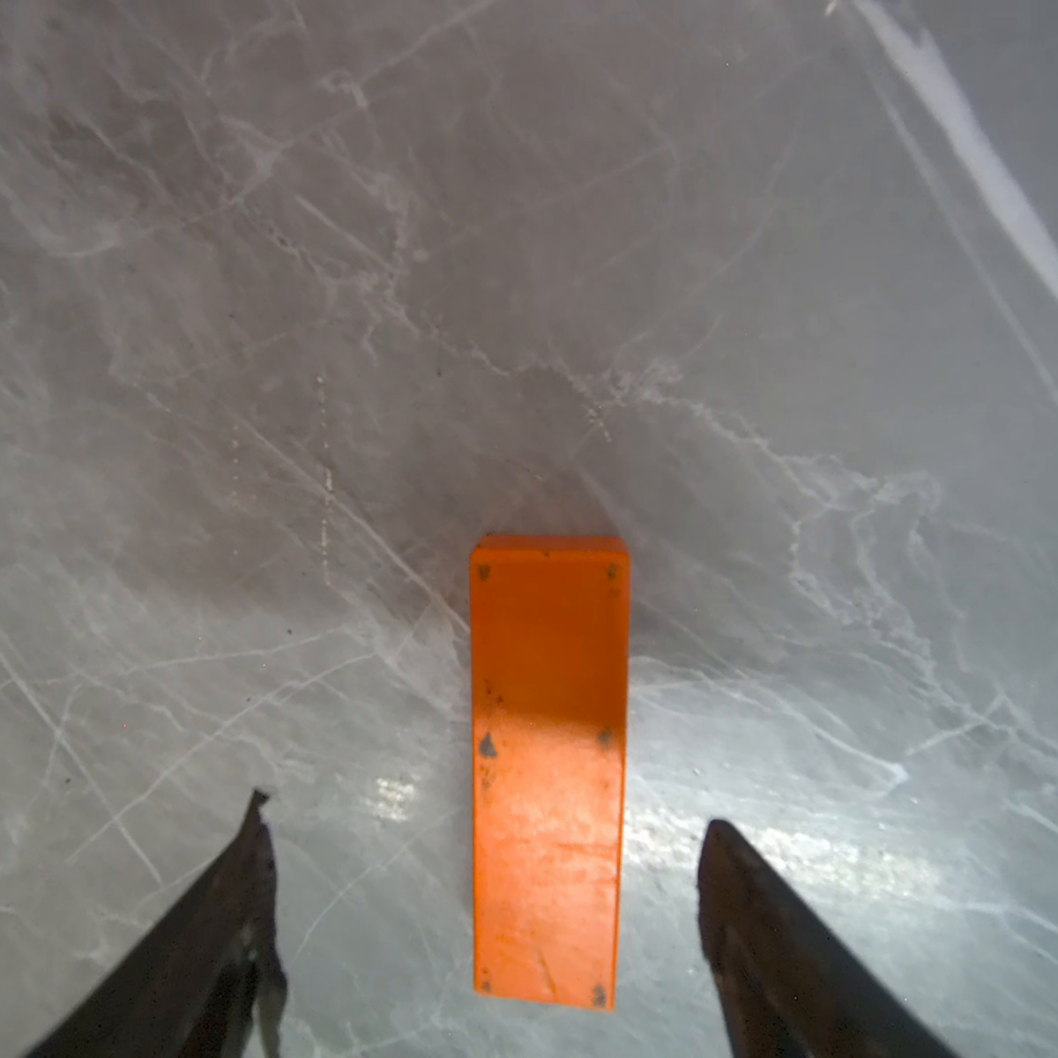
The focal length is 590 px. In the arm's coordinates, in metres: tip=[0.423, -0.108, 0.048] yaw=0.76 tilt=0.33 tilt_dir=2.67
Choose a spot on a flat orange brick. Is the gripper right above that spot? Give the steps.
Flat orange brick: pixel (547, 771)
Going straight down, the gripper lands at: (501, 793)
Gap right in the image ≈ 0.008 m
Gap up in the image ≈ 0.005 m
Image right, in the arm's axes = (cos(yaw), sin(yaw)) = (cos(0.76), sin(0.76)) = (0.725, 0.689)
Image up, in the arm's axes = (-sin(yaw), cos(yaw)) = (-0.689, 0.725)
Move = gap right × image right + gap up × image up = 0.008 × (0.725, 0.689) + 0.005 × (-0.689, 0.725) = (0.002, 0.009) m
Goal = tip + move = (0.423, -0.108) + (0.002, 0.009) = (0.425, -0.099) m
Distance to move = √(0.002² + 0.009²) = 0.009 m
Lined up (within 0.02 m)? 0.009 < 0.02, so yes
